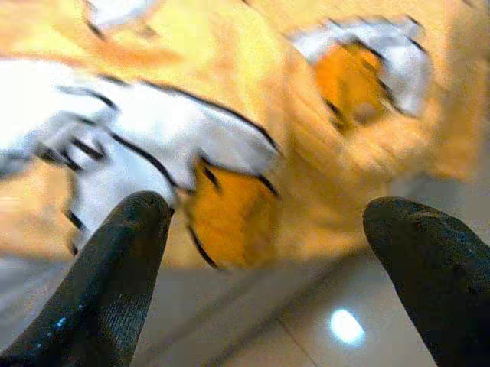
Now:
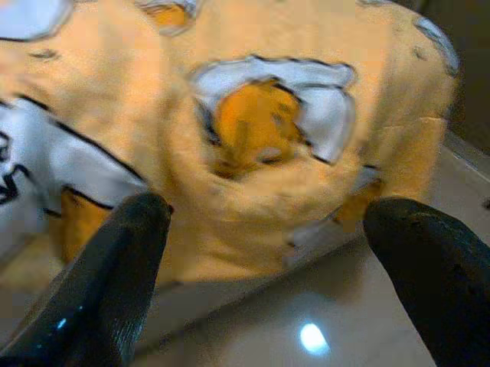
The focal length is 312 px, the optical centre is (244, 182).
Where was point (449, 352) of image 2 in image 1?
on the gripper
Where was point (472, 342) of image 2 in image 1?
on the gripper
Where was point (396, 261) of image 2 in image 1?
on the gripper
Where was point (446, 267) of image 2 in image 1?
on the gripper
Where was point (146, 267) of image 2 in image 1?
on the gripper
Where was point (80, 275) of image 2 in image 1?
on the gripper
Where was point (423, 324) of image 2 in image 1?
on the gripper
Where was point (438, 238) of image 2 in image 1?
on the gripper
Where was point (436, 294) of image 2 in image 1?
on the gripper
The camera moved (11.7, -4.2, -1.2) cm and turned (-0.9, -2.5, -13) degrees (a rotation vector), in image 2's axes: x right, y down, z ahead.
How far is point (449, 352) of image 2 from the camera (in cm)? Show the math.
In image 1: it moves with the camera, so can't triangulate
Depth ≈ 7.0 cm
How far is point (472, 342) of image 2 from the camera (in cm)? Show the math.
In image 1: it moves with the camera, so can't triangulate
Depth ≈ 6.4 cm
